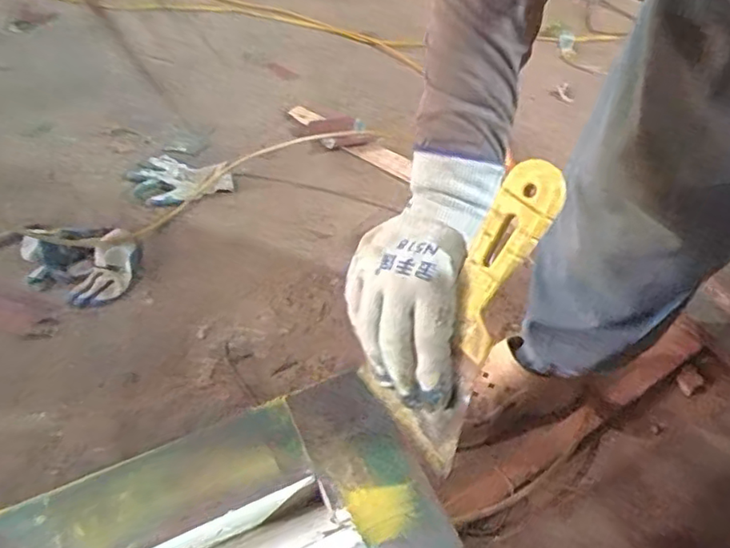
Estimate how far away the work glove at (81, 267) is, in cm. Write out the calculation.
Edges: (20, 254), (143, 254)
Actual span ≈ 21.0 cm
Span in the image = 143 - 20 = 123 px
Focal length ≈ 600 px
Distance from the camera = focal length × actual span / span in the image = 600 × 21.0 / 123 = 102.4 cm
